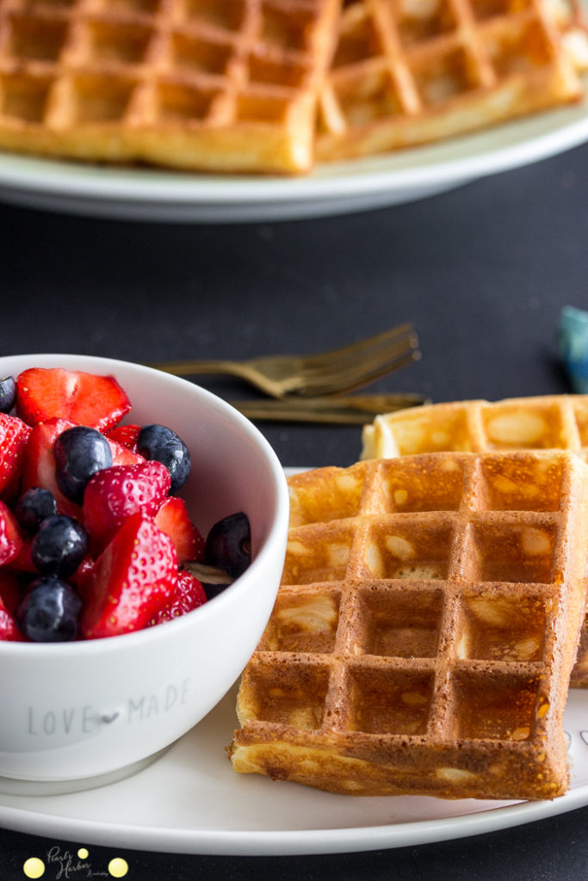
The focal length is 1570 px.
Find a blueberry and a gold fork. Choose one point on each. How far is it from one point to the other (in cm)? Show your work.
Blueberry: at (79, 459), depth ≈ 39.5 cm
Gold fork: at (315, 366), depth ≈ 56.6 cm
Difference in the image plane ≈ 6.9 cm
Depth difference = 56.6 − 39.5 = 17.1 cm
Total distance = √(difference in the image plane² + depth difference²) = √(6.9² + 17.1²) = 18.4 cm
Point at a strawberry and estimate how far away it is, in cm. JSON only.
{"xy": [130, 581], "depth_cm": 37.5}
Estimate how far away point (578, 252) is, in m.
0.647
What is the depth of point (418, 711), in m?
0.413
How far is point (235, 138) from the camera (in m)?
0.586
